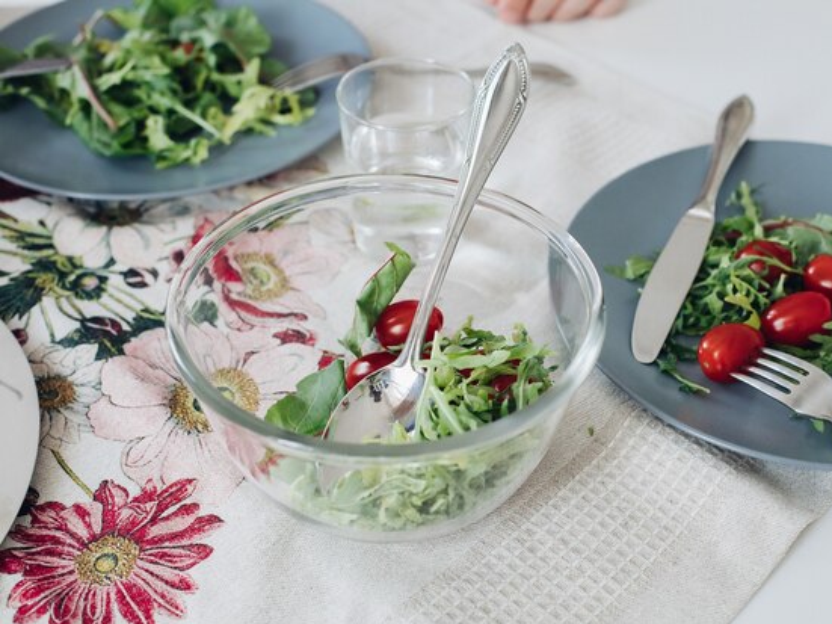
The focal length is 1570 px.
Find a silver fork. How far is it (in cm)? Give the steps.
Pixel: (351, 62)
Opposite edges: (272, 83), (565, 71)
Apparent size = √((565 − 272)² + (83 − 71)²) = 293 px
Physical size ≈ 18.3 cm
Depth = focal length × physical size ÷ apparent size = 1570 × 18.3 ÷ 293 = 98.1 cm
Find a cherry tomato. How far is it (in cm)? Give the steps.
Pixel: (728, 349)
Opposite edges: (699, 366), (757, 331)
Apparent size = √((757 − 699)² + (366 − 331)²) = 68 px
Physical size ≈ 3.3 cm
Depth = focal length × physical size ÷ apparent size = 1570 × 3.3 ÷ 68 = 76.2 cm
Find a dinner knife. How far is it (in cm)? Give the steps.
Pixel: (687, 237)
Opposite edges: (639, 358), (748, 98)
Apparent size = √((748 − 639)² + (358 − 98)²) = 282 px
Physical size ≈ 14.8 cm
Depth = focal length × physical size ÷ apparent size = 1570 × 14.8 ÷ 282 = 82.4 cm
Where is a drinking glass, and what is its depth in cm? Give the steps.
Pixel: (403, 142)
Opposite edges: (399, 242), (408, 59)
Apparent size = √((408 − 399)² + (242 − 59)²) = 183 px
Physical size ≈ 10.3 cm
Depth = focal length × physical size ÷ apparent size = 1570 × 10.3 ÷ 183 = 88.4 cm
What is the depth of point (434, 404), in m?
0.70
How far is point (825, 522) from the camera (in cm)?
72.9
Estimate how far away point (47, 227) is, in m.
0.89
